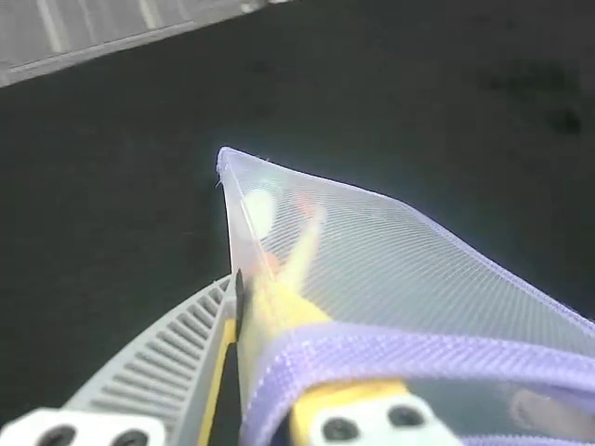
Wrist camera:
farthest of the surface at <500, 68> and the surface at <208, 171> - The surface at <500, 68>
direct distance the surface at <135, 251>–the surface at <273, 120> - 137 millimeters
the surface at <32, 45> distance from viewpoint - 321 millimeters
the surface at <273, 120> depth (from camera) - 317 millimeters
true distance the surface at <208, 171> to the surface at <138, 180> - 49 millimeters
direct distance the surface at <32, 45>–the surface at <500, 68> - 371 millimeters
viewer distance to the surface at <135, 251> - 282 millimeters
